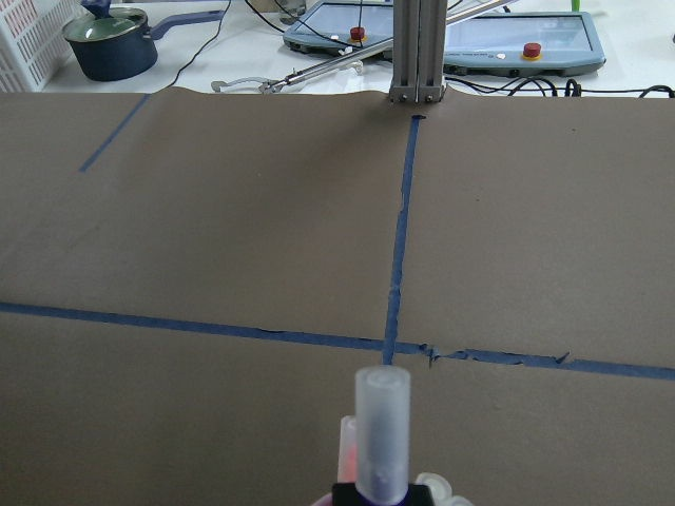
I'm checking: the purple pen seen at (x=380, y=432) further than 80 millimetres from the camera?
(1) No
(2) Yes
2

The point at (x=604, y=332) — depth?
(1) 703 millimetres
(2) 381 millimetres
2

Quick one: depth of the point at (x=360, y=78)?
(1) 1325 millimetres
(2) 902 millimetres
2

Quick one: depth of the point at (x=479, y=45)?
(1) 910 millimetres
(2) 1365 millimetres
1

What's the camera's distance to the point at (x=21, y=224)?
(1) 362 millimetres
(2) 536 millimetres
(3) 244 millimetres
2

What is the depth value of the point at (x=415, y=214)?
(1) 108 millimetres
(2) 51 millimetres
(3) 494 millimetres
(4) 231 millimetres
3

